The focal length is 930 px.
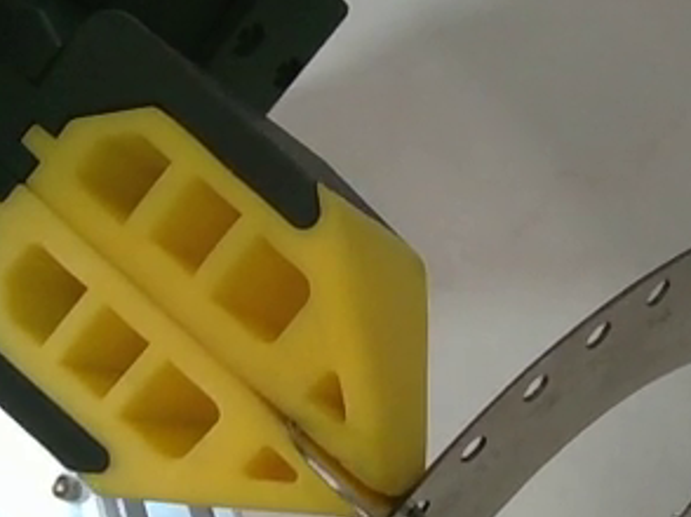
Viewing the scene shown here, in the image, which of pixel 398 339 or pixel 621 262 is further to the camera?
pixel 621 262

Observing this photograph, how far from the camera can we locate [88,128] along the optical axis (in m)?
0.12

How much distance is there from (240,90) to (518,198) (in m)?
0.17

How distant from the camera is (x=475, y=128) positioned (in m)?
0.35

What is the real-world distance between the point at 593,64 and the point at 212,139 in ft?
0.79

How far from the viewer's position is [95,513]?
372mm

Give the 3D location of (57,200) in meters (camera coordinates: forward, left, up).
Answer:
(0.122, 0.039, 0.008)

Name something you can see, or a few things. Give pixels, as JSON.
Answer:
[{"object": "keyring", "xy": [635, 395]}]

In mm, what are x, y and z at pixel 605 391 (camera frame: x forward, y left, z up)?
(139, -38, -20)

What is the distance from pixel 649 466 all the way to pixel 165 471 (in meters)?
0.19

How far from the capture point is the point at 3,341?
12.3cm

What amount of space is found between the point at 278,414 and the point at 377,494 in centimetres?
1.6

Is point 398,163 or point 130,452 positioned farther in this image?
point 398,163

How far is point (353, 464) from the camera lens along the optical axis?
114mm

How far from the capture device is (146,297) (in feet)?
0.39

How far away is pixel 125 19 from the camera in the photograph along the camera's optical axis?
120 mm

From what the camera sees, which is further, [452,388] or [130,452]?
[452,388]

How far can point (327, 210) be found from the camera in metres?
0.11
